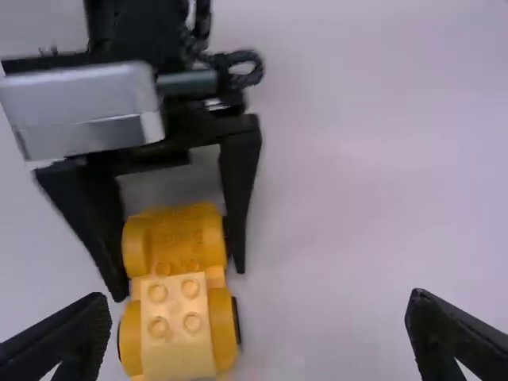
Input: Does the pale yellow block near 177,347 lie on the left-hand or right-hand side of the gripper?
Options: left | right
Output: left
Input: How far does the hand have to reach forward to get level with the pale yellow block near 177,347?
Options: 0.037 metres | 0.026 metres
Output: 0.026 metres
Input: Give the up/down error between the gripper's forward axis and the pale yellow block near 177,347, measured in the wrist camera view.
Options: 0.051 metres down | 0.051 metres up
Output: 0.051 metres down
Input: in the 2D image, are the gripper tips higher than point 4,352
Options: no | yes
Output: yes
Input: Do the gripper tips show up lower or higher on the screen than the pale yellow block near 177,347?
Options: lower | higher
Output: higher
